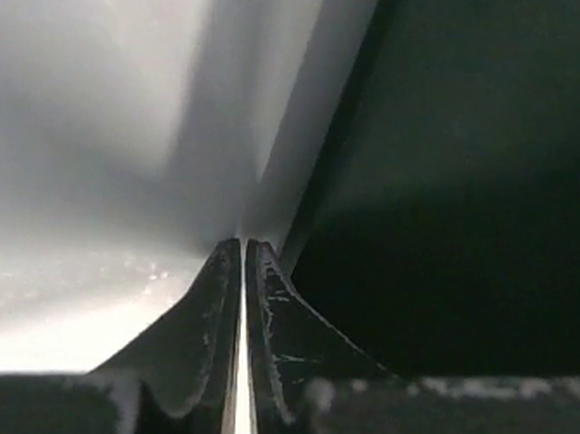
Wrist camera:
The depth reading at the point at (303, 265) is 158 mm.
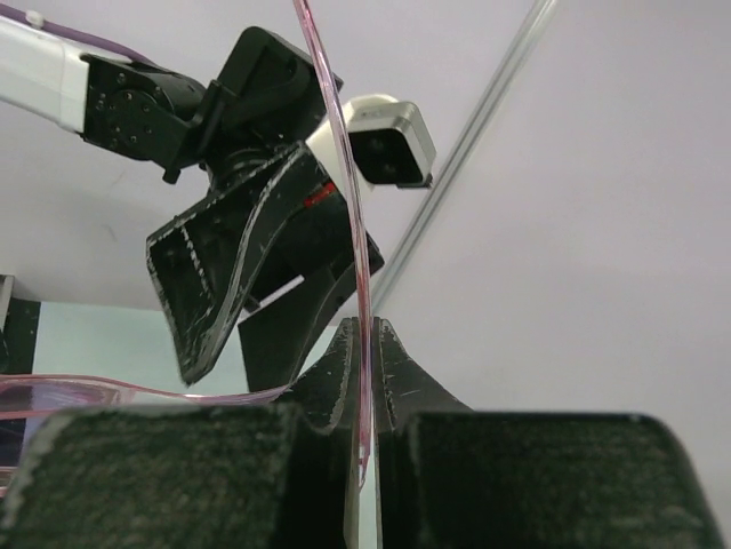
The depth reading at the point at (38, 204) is 684 mm.
